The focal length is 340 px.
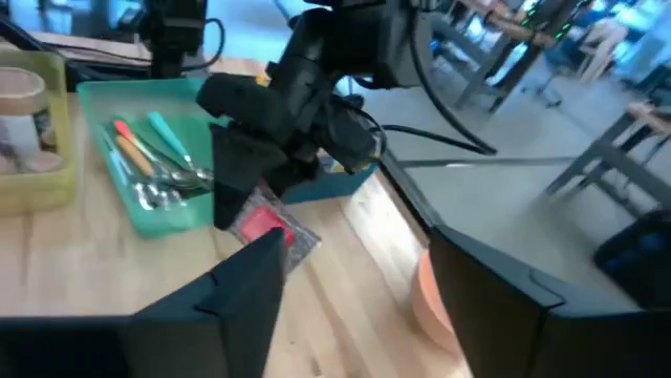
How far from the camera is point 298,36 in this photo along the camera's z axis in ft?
0.953

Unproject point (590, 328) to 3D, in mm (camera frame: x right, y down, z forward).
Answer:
(38, 21, 50)

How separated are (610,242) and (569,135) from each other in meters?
2.017

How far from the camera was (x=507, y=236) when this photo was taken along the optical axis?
2.214 meters

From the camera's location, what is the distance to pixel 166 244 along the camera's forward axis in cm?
42.0

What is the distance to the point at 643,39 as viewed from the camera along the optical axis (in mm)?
4136

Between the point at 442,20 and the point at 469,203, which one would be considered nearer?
the point at 469,203

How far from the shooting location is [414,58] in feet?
0.836

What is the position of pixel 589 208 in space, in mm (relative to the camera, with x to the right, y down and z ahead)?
(2192, 180, 2884)

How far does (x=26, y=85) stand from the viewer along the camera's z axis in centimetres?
37.2

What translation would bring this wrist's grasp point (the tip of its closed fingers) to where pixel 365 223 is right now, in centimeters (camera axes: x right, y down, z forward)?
(4.4, 4.1, 46.1)

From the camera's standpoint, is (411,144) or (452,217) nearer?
(452,217)

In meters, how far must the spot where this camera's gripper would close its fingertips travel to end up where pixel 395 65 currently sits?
0.181

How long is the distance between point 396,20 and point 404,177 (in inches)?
18.19

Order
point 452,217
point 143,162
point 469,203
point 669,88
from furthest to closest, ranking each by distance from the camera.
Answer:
point 669,88
point 469,203
point 452,217
point 143,162

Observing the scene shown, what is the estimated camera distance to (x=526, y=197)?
104.67 inches

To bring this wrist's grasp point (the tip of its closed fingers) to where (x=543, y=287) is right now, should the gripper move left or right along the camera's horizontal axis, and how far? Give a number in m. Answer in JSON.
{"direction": "right", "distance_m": 0.031}

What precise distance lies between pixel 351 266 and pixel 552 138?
401.7cm

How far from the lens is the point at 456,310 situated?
0.090 meters

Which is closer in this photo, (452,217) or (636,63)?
(452,217)

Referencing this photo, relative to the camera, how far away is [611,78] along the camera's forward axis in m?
4.417

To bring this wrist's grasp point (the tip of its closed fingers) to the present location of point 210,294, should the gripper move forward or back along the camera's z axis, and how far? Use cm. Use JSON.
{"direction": "back", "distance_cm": 4.4}

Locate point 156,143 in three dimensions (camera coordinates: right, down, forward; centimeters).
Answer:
(-27.3, -6.8, 52.9)

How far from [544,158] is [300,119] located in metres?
3.619

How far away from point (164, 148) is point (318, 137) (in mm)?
333

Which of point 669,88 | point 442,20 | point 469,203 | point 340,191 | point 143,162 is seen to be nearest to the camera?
point 143,162

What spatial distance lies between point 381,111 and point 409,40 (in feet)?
8.747
